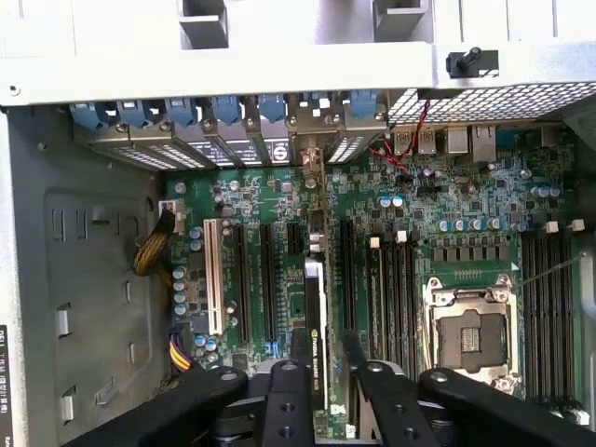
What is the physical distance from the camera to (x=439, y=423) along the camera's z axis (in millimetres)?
94

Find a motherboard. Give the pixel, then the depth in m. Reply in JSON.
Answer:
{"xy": [446, 232], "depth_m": 0.285}

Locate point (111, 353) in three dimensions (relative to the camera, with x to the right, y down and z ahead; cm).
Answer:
(-10.4, 7.0, 20.2)

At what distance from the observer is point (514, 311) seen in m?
0.287

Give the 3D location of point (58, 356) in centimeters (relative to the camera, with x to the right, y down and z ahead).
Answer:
(-10.3, 5.5, 15.6)

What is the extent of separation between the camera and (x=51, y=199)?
157mm

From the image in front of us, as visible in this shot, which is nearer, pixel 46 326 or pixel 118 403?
pixel 46 326

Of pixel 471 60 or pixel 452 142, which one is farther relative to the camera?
pixel 452 142

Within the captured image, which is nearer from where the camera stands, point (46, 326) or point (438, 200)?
point (46, 326)

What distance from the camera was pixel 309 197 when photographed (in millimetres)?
281

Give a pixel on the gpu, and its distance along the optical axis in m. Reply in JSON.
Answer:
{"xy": [318, 317], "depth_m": 0.216}

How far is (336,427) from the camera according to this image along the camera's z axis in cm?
28.9

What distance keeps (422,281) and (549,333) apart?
111 millimetres

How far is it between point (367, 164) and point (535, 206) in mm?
138

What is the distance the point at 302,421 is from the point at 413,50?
0.125 meters

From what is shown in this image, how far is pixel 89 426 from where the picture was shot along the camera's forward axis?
0.177m

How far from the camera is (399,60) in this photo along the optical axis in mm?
132

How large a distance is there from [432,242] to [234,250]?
0.502ft

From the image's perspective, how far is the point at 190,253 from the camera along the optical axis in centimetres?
27.6
